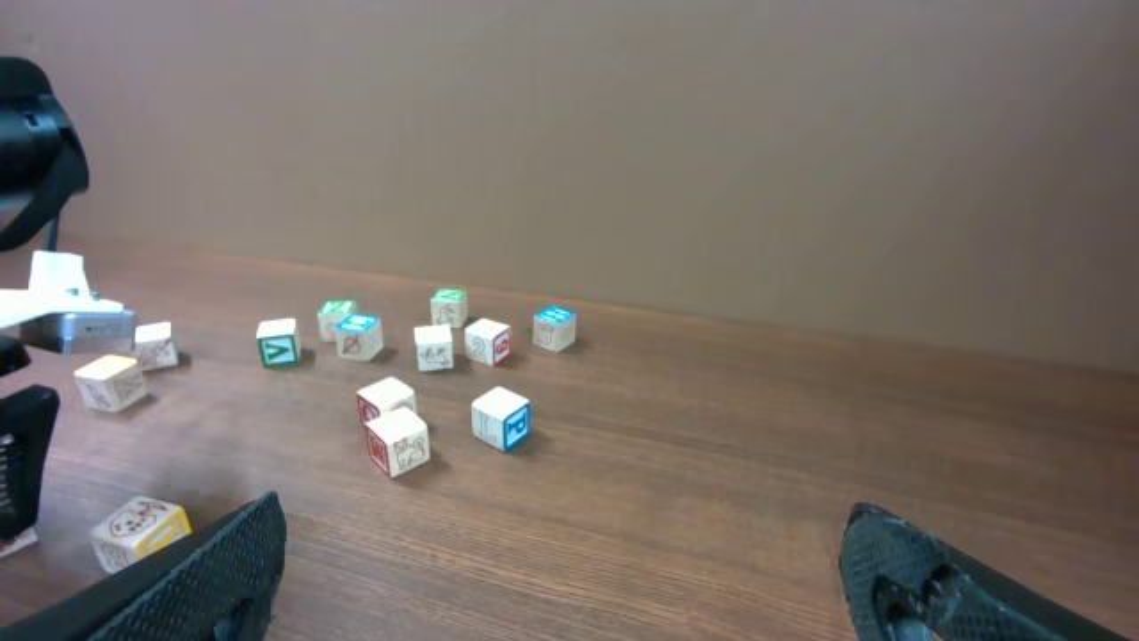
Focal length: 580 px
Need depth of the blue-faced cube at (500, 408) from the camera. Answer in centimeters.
39.9 cm
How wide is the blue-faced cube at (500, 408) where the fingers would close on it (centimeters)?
4.5 cm
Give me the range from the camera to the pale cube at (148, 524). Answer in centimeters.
29.1 cm
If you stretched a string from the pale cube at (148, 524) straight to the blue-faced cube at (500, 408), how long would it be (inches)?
8.0 in
